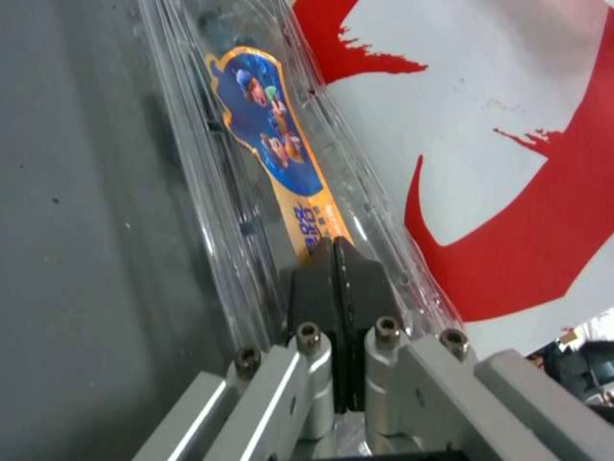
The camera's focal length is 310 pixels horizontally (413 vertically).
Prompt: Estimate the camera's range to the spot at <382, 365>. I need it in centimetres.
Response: 9.1 cm

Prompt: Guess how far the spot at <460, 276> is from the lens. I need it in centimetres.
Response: 21.6 cm

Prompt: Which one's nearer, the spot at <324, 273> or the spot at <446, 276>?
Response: the spot at <324, 273>

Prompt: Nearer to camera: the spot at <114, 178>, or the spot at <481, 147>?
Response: the spot at <114, 178>

